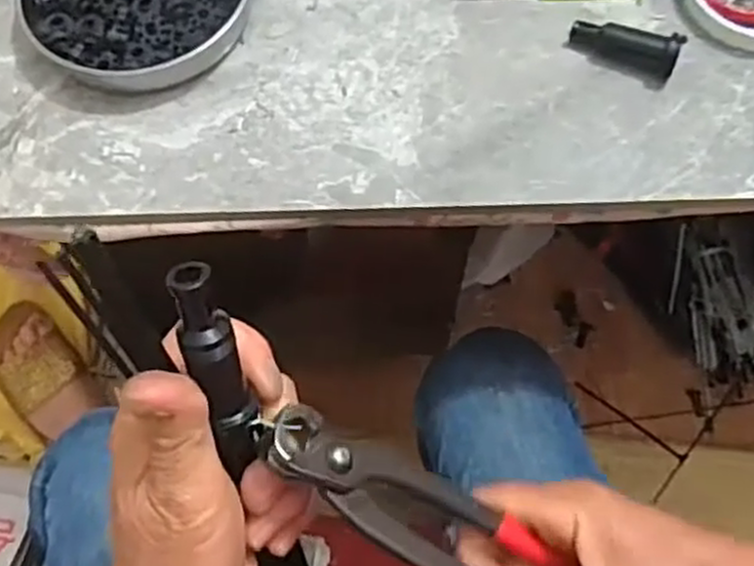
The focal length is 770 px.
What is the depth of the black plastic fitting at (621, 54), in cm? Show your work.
Edges: (573, 23), (677, 62)
Real size ≈ 6.4 cm
Size in the image = √((677 - 573)² + (62 - 23)²) = 111 px
Distance from the camera = focal length × real size / size in the image = 770 × 6.4 / 111 = 44.4 cm
